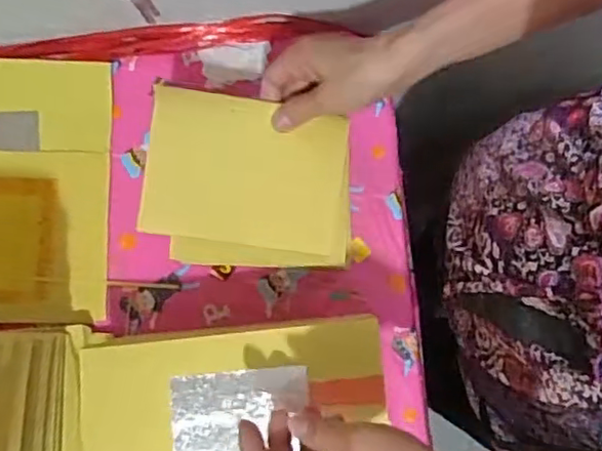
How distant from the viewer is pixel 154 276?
605mm

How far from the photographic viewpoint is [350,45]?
0.450 meters

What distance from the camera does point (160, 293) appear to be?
1.984 ft

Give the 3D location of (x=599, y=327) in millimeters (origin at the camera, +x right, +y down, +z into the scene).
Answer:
(148, 51, 309)

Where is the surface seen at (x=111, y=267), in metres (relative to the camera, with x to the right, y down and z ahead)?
(-0.179, 0.039, 0.609)

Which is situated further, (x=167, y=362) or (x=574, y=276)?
(x=167, y=362)

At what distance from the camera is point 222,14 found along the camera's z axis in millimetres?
606

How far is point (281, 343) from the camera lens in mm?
496

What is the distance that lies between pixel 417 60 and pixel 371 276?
0.224 m

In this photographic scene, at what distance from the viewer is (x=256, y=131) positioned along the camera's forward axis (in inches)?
20.25

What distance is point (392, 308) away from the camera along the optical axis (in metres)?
0.594

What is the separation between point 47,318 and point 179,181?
20.6 centimetres

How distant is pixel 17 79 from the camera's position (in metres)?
0.621

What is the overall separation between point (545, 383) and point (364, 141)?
0.291 m

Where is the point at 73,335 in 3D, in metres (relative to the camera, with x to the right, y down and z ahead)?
(-0.200, 0.097, 0.569)

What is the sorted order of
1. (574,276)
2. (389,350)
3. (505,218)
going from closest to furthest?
(574,276), (505,218), (389,350)

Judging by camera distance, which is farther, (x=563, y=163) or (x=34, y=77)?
(x=34, y=77)

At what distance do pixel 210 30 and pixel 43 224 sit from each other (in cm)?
24.6

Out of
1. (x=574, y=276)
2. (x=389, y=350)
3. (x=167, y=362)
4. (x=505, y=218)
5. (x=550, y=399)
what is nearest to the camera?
(x=574, y=276)

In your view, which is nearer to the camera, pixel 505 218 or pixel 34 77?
pixel 505 218

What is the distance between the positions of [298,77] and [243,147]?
0.071 metres

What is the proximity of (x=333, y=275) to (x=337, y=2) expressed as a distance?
0.256 m

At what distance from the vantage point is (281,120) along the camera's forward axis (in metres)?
0.512
